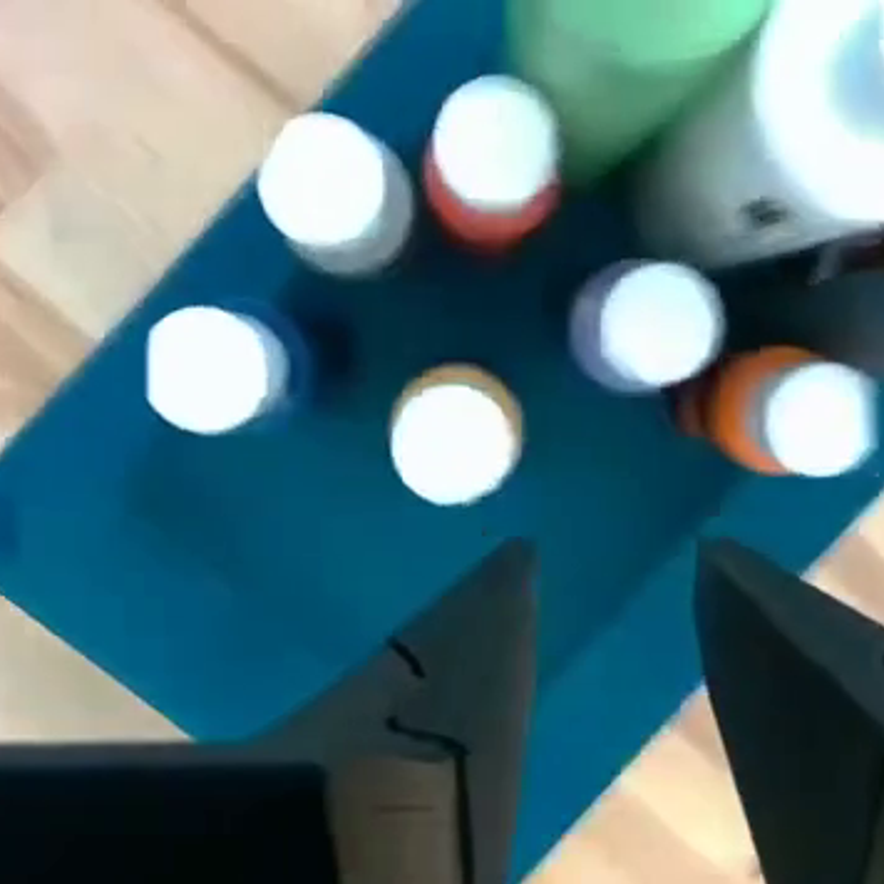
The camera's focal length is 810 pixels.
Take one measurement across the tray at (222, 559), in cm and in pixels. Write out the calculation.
Real span ≈ 18.5 cm
Edge pixels: (196, 242), (686, 692)
Span in pixels = sqrt((686 - 196)^2 + (692 - 242)^2) = 665 px
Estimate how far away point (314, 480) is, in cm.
28.2
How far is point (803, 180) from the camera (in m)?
0.15
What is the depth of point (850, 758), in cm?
6.4
